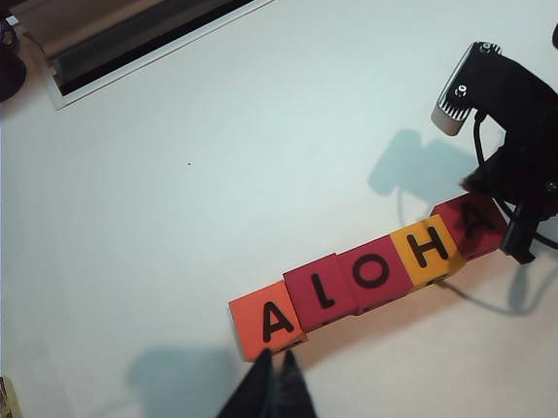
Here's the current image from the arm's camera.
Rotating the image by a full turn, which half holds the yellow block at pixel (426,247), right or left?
right
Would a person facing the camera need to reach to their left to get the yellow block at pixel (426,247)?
yes
